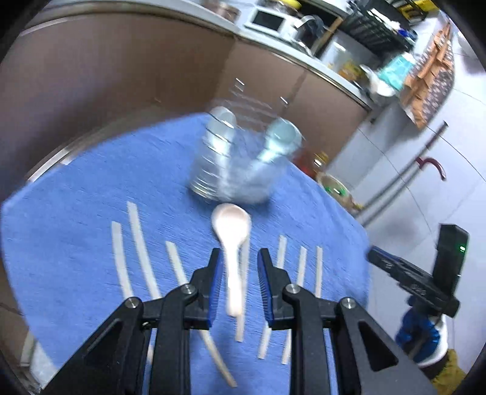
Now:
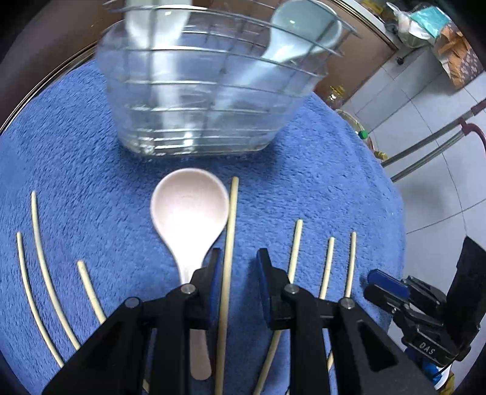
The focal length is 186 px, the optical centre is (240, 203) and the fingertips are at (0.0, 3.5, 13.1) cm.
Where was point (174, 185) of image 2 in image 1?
[223, 211]
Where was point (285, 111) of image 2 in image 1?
[273, 181]
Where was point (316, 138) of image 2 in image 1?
[294, 195]
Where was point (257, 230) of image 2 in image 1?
[261, 239]
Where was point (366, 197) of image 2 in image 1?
[330, 230]
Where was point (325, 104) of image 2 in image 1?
[302, 173]
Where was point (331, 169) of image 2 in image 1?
[303, 213]
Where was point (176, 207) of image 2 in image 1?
[223, 223]
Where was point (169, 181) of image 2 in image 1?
[220, 209]
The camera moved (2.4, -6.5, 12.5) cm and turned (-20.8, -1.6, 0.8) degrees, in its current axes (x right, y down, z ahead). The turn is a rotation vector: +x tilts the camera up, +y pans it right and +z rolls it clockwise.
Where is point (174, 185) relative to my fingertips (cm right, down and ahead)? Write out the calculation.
In image 1: (223, 211)
Lens distortion: small
With the camera's turn undone = (223, 211) rotated by (20.8, 1.6, -0.8) degrees = (227, 142)
Parallax in x = 227 - 174 = 53 px
Pixels from centre = 227 - 240 = -13 px
Depth = (focal length * move right - pixels from centre * move ahead) / parallax = (186 * 2.4 - (-13) * 12.5) / 53 = (446.4 - (-162.5)) / 53 = 608.9 / 53 = 11.5 cm
Right of the camera ≈ -4.3 cm
Down from the camera ≈ -1.2 cm
From the fingertips = (right, down, depth) - fingertips = (-4.3, -1.2, 11.5) - (0.0, 3.5, 13.1) = (-4.3, -4.7, -1.6) cm
If I closed now, would that point be between the fingertips? no
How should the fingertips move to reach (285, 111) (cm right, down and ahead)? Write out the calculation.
In image 1: (273, 181)
Lens distortion: too large to triangulate
Depth by eye ≈ 11.4 cm
Right of the camera ≈ 3.1 cm
Down from the camera ≈ -6.4 cm
From the fingertips = (right, down, depth) - fingertips = (3.1, -6.4, 11.4) - (0.0, 3.5, 13.1) = (3.1, -9.9, -1.7) cm
If I closed now, would that point be between the fingertips? no
